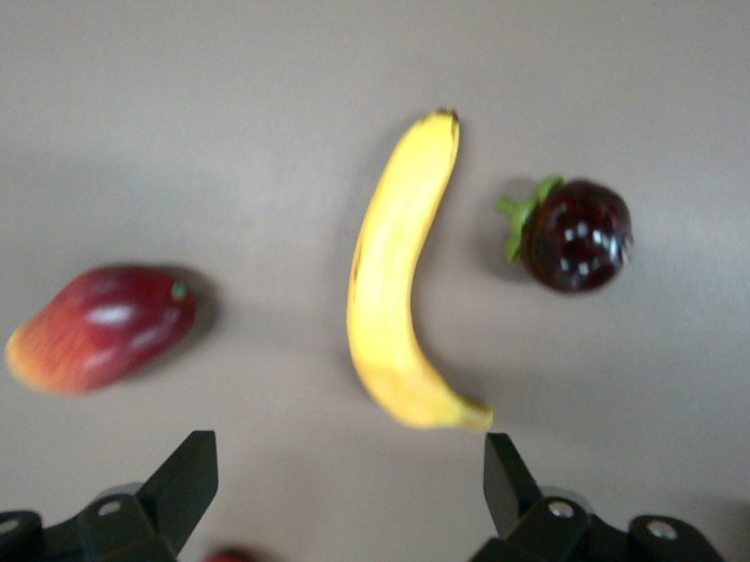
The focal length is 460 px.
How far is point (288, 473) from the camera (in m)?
0.314
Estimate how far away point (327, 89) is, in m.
0.278
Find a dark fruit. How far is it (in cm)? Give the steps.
Location: (574, 234)
Edges: (549, 286), (608, 189)
Span in pixels = √((608 - 549)² + (286 - 189)²) = 114 px
Actual span ≈ 5.7 cm
Distance from the camera = focal length × actual span / span in pixels = 460 × 5.7 / 114 = 23.0 cm
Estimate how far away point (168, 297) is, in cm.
26.2
